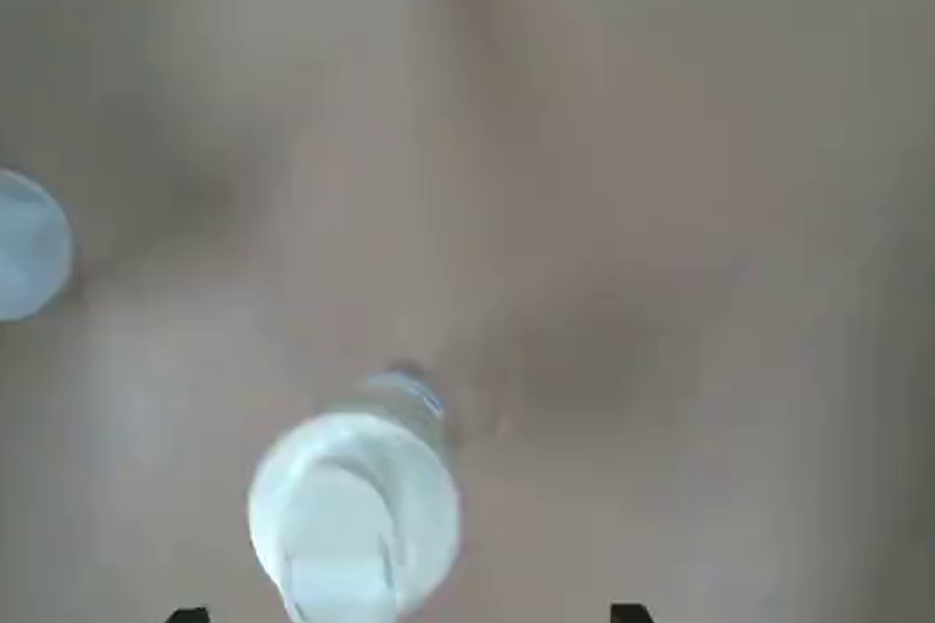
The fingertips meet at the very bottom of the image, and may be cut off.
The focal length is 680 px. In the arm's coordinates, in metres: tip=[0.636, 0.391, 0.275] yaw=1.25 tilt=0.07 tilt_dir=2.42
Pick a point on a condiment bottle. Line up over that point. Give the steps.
Condiment bottle: at (356, 517)
Where the gripper would land: (424, 516)
Gap right in the image ≈ -0.021 m
Gap up in the image ≈ 0.004 m
Image right, in the arm's axes = (cos(yaw), sin(yaw)) = (cos(1.25), sin(1.25)) = (0.315, 0.949)
Image up, in the arm's axes = (-sin(yaw), cos(yaw)) = (-0.949, 0.315)
Move = gap right * image right + gap up * image up = -0.021 * (0.315, 0.949) + 0.004 * (-0.949, 0.315) = (-0.010, -0.019) m
Goal = tip + move = (0.636, 0.391) + (-0.010, -0.019) = (0.626, 0.372) m
Distance to move = sqrt((-0.010)^2 + (-0.019)^2) = 0.021 m
Lined up before moving (within 0.02 m)? 0.021 >= 0.02, so no
